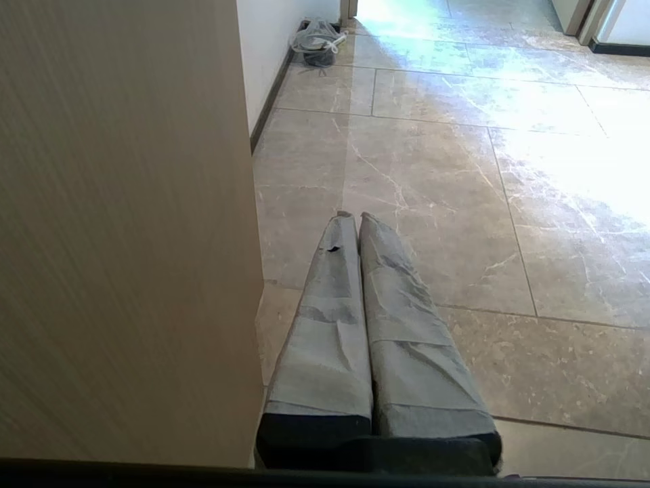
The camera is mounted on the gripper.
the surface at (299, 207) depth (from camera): 122.2 cm.
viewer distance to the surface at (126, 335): 29.0 cm.
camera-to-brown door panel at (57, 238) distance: 21.2 cm.
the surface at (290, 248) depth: 110.9 cm.
